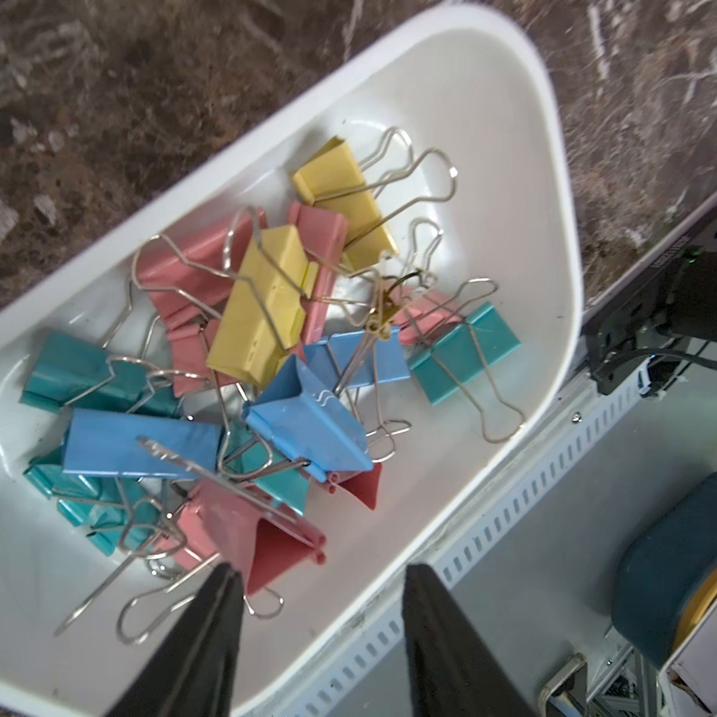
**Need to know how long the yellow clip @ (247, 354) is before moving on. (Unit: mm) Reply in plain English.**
In the real world, the longest dimension of the yellow clip @ (247, 354) is about 52 mm.

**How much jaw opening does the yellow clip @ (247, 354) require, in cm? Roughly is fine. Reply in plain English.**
The real width of the yellow clip @ (247, 354) is roughly 3 cm.

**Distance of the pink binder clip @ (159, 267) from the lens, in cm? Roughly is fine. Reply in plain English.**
Along the camera's viewing axis, the pink binder clip @ (159, 267) is 14 cm out.

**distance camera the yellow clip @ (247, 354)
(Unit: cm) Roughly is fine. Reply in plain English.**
Relative to the camera, the yellow clip @ (247, 354) sits at a depth of 13 cm.

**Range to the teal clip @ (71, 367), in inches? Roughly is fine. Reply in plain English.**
Relative to the camera, the teal clip @ (71, 367) sits at a depth of 5 in.

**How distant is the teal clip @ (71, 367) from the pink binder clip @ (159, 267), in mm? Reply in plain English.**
The direct distance between the pink binder clip @ (159, 267) and the teal clip @ (71, 367) works out to 44 mm.

